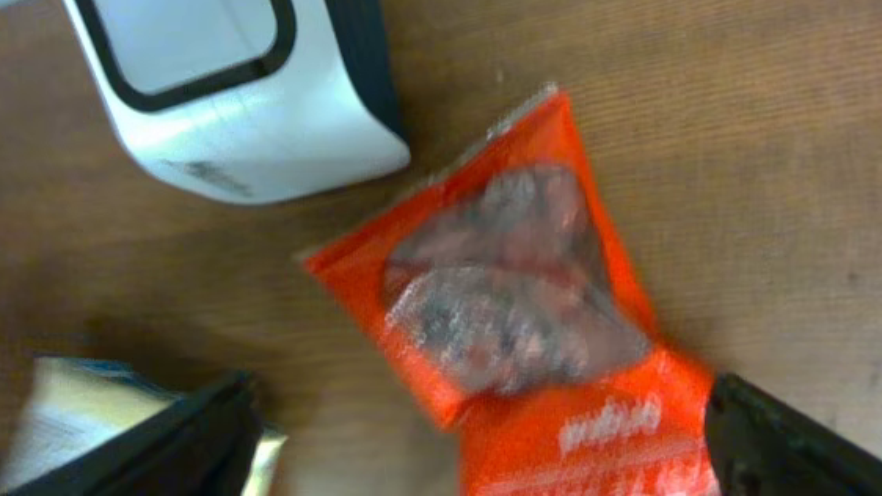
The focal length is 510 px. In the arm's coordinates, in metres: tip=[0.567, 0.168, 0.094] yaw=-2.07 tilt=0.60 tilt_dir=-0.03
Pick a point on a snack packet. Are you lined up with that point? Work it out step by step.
Snack packet: at (490, 344)
Where the gripper would land, going straight down: (549, 339)
Error right in the picture ≈ -0.019 m
Error up in the picture ≈ -0.002 m
Picture right, in the arm's axes = (cos(yaw), sin(yaw)) = (cos(-2.07), sin(-2.07)) = (-0.479, -0.878)
Picture up, in the arm's axes = (-sin(yaw), cos(yaw)) = (0.878, -0.479)
Move = error right × picture right + error up × picture up = -0.019 × (-0.479, -0.878) + (-0.002) × (0.878, -0.479) = (0.007, 0.018) m
Target = tip + move = (0.567, 0.168) + (0.007, 0.018) = (0.574, 0.186) m
Length of the move = √(0.007² + 0.018²) = 0.019 m
Lined up (within 0.02 m)? 0.019 < 0.02, so yes
